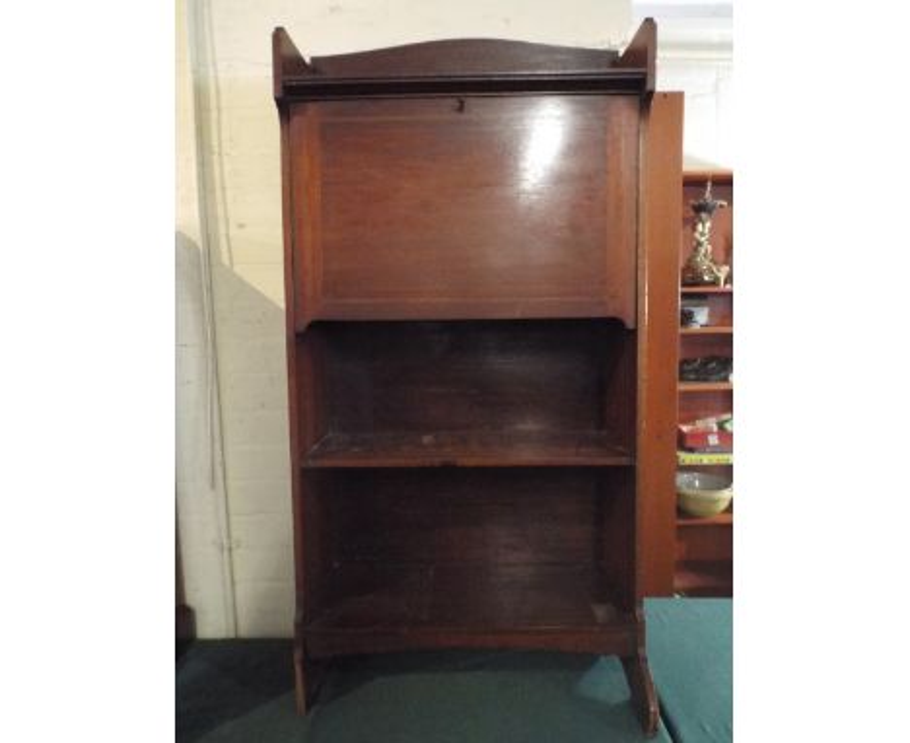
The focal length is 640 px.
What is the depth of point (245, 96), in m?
1.491
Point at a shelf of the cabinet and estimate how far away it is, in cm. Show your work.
Pixel: (463, 605)
Edge pixels: (304, 625), (630, 617)
Size in the image = sqrt((630 - 304)**2 + (625 - 617)**2) = 326 px
Actual size ~ 66.3 cm
Distance from the camera = focal length * actual size / size in the image = 640 * 66.3 / 326 = 130.2 cm
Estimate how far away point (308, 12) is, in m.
1.491
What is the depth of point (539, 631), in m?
1.214
